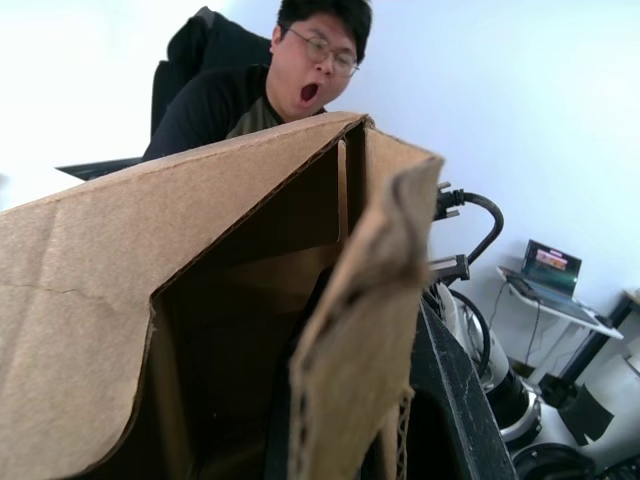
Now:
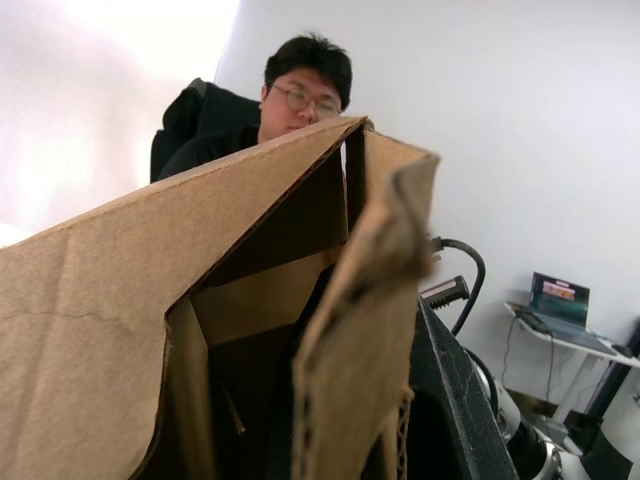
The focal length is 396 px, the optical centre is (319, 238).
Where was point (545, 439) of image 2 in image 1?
[528, 389]
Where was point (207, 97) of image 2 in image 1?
[214, 29]
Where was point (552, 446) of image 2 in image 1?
[534, 395]
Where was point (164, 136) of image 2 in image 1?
[168, 68]
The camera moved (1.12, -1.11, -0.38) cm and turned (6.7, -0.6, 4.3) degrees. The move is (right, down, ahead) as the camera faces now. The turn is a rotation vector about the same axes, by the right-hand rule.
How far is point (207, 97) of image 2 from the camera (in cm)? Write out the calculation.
Match in image 1: (214, 29)
Lens distortion: small
Without the rotation = (214, 29) rotated by (-6.7, 0.6, -4.3) degrees = (211, 93)
Shift in x = 211 - 207 = 4 px, too small to triangulate
Estimated depth ≈ 95.7 cm
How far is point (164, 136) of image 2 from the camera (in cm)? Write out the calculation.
Match in image 1: (168, 68)
Lens distortion: small
Without the rotation = (168, 68) rotated by (-6.7, 0.6, -4.3) degrees = (169, 132)
Shift in x = 169 - 164 = 5 px, too small to triangulate
Estimated depth ≈ 96.7 cm
